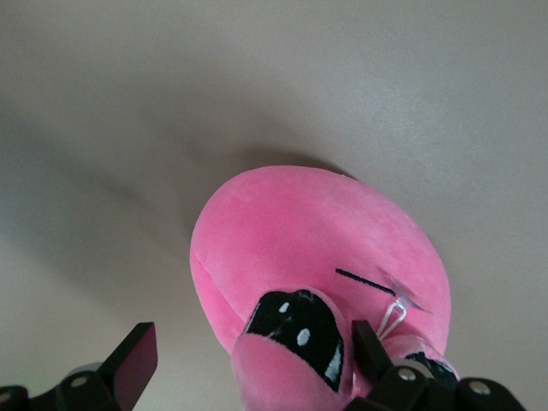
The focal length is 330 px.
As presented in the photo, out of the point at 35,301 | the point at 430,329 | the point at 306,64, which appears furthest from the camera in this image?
the point at 35,301

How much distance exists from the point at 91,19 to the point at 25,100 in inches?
3.64

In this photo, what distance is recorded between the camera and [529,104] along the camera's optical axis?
9.38 inches

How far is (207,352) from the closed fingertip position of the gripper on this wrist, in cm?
20.2

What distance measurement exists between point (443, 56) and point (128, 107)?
24.5 centimetres

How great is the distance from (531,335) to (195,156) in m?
0.332

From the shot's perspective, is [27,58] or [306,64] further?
[27,58]

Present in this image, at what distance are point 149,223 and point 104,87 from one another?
119 mm

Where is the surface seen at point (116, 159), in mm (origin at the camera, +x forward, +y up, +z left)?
(286, 41, 138)

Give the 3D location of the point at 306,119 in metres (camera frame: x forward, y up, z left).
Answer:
(0.259, 0.068, -0.023)

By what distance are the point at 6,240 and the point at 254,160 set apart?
26.2cm

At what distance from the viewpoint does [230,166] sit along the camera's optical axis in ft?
0.907

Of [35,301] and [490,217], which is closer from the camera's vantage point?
[490,217]

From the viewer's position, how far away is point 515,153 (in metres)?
0.249

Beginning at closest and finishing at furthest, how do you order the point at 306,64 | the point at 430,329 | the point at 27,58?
the point at 430,329, the point at 306,64, the point at 27,58

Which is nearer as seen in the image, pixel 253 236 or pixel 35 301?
pixel 253 236

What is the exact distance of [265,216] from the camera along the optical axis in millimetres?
234

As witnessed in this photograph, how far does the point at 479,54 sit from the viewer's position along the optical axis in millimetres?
233

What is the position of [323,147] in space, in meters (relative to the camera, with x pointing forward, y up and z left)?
(0.264, 0.047, -0.037)

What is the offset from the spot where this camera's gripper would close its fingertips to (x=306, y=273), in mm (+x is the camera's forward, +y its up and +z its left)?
(50, 17, -30)

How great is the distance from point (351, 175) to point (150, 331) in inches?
7.39

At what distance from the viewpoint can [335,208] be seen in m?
0.230

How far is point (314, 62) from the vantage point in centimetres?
24.6

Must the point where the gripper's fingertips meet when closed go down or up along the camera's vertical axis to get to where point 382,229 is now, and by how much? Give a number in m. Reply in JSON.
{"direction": "up", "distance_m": 0.044}

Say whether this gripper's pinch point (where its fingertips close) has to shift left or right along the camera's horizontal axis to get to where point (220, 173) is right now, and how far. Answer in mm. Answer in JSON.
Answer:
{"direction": "left", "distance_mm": 36}

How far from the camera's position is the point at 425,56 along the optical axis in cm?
23.7

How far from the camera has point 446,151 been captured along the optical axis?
254 millimetres
